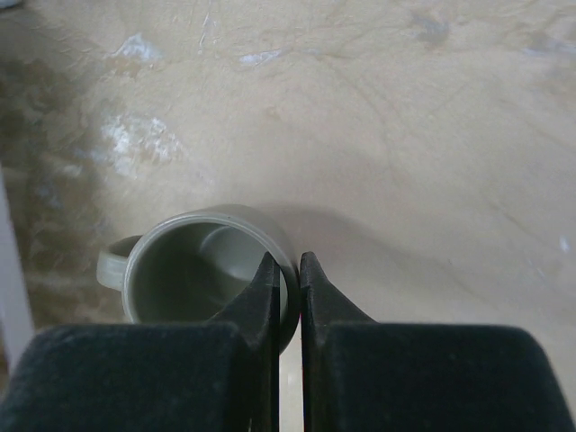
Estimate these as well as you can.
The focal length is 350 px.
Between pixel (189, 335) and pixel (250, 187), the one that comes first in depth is pixel (189, 335).
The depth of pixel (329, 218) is 200 mm.
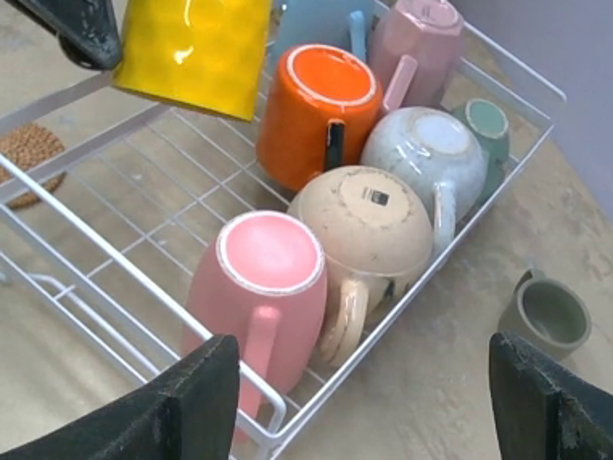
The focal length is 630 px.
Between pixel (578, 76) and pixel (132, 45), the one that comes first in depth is pixel (132, 45).
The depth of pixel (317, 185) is 410 mm.
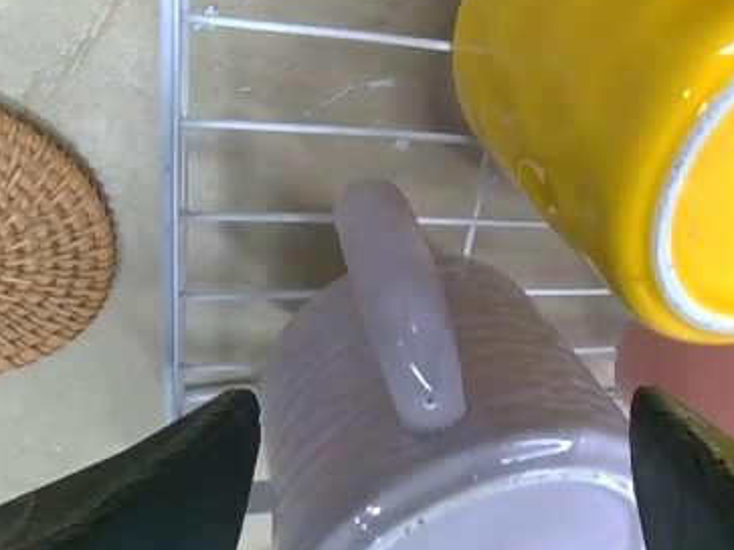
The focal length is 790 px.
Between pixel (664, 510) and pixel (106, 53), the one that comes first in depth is pixel (664, 510).
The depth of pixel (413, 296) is 158 mm.
